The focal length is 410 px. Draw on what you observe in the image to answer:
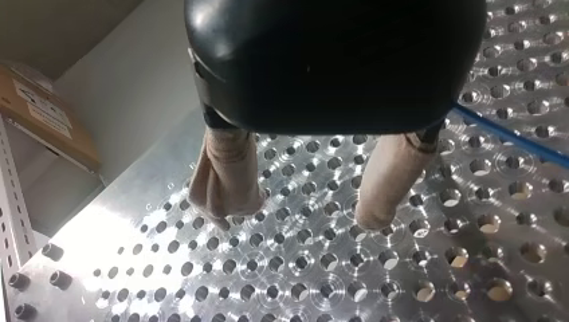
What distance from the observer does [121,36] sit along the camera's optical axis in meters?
2.060

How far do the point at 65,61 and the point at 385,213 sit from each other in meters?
2.379

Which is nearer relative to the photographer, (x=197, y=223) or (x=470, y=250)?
(x=470, y=250)

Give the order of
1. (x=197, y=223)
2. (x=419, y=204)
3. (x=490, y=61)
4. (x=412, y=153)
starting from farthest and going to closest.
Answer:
1. (x=197, y=223)
2. (x=490, y=61)
3. (x=419, y=204)
4. (x=412, y=153)

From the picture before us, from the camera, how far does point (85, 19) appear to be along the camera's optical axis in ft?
6.831

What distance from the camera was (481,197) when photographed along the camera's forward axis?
181mm

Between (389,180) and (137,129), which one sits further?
(137,129)

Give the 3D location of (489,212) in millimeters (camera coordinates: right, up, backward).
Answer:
(86, -17, -176)

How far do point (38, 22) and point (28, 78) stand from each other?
491 millimetres

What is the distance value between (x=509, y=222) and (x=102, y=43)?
7.587 feet

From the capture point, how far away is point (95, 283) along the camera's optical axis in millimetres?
255

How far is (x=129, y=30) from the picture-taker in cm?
205.6

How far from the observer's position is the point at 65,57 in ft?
6.932

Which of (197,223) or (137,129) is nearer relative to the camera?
(197,223)

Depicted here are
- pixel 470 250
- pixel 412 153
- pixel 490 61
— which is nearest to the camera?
pixel 412 153

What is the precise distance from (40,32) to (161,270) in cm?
222.5

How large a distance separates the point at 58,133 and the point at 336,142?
1.381m

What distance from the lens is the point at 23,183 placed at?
130.9 cm

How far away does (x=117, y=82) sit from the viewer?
1.816 metres

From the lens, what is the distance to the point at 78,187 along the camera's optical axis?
1424 mm

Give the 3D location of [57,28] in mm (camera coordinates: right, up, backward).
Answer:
(-1153, 720, -2031)

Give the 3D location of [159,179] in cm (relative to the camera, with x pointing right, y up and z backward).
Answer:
(-9.0, -0.4, -28.3)

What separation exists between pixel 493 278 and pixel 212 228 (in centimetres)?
14.7
